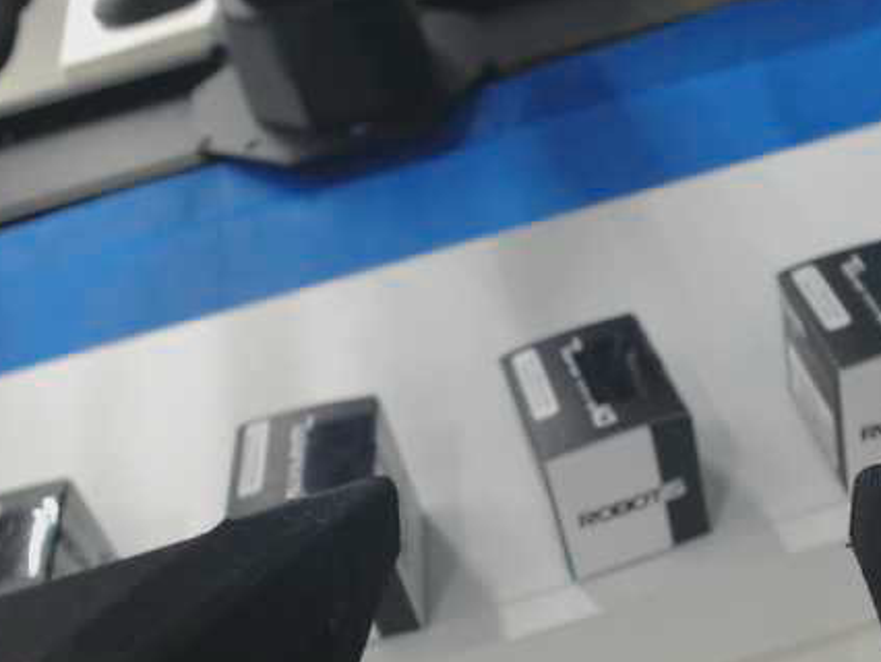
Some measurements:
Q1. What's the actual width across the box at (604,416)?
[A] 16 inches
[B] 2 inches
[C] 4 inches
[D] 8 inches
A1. B

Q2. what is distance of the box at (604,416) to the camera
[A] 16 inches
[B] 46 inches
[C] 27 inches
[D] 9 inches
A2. A

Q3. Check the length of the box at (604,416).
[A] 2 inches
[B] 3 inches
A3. B

